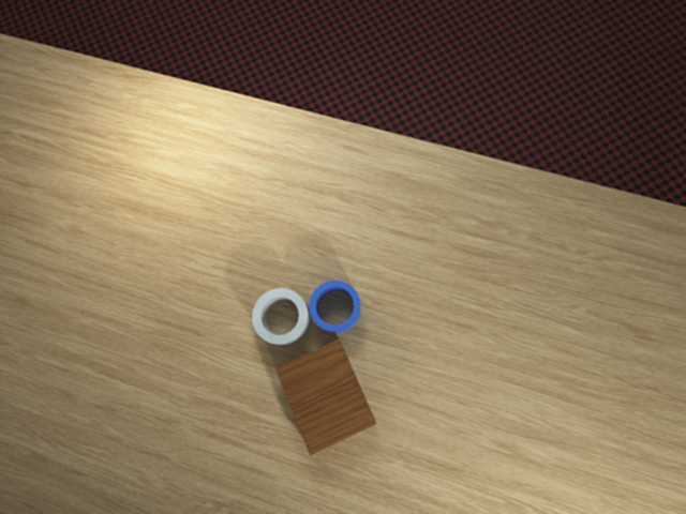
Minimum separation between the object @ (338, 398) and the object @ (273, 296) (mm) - 35mm
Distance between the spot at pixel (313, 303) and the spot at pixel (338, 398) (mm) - 186mm
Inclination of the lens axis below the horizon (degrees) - 76 degrees
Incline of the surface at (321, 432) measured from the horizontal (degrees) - 0 degrees
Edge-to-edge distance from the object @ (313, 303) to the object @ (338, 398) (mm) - 15mm
